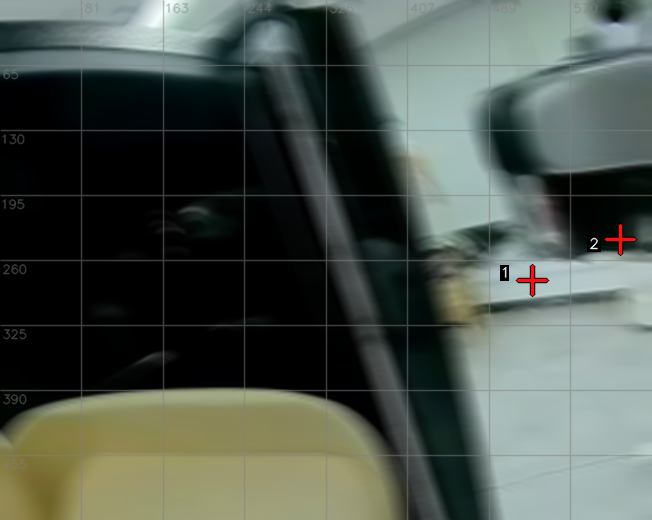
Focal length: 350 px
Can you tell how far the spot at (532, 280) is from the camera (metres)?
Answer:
2.55 m, roughly.
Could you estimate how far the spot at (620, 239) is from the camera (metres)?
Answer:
Around 0.15 m.
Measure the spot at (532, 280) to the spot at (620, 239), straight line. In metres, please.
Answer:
Estimated: 2.82 m.
